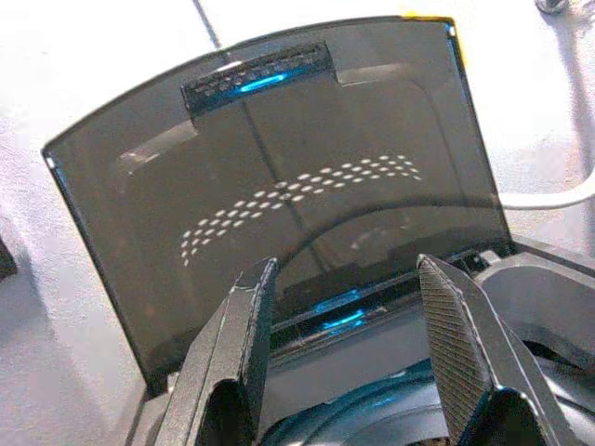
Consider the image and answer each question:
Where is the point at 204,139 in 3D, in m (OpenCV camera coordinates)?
(-0.088, -0.076, 0.353)

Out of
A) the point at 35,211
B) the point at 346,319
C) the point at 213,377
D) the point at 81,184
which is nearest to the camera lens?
the point at 213,377

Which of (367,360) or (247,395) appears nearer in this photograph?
(247,395)

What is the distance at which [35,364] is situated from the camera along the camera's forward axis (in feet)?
1.510

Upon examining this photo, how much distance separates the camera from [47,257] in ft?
1.575

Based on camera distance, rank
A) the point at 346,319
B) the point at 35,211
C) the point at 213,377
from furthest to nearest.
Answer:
the point at 35,211 → the point at 346,319 → the point at 213,377

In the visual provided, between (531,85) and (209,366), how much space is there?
2.233 feet

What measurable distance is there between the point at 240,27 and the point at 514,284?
1.426 ft

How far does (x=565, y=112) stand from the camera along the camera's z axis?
60.4 cm

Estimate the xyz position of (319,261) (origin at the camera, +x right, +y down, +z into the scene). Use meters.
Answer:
(0.022, 0.043, 0.397)

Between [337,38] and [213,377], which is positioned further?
[337,38]

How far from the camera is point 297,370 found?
38.8 centimetres

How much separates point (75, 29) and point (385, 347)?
0.515 meters

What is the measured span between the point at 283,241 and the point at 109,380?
35.3cm

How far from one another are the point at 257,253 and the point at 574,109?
578 mm

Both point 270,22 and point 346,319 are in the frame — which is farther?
point 270,22

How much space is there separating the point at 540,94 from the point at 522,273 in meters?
0.371

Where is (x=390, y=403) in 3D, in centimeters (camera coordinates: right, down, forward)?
(11.0, 22.0, 44.8)

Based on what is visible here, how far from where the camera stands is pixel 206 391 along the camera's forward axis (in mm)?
66

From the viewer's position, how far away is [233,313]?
81mm

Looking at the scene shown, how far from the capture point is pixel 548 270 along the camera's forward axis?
0.351 m

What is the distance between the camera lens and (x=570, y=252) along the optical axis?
1.178ft

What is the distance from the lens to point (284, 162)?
0.369 metres
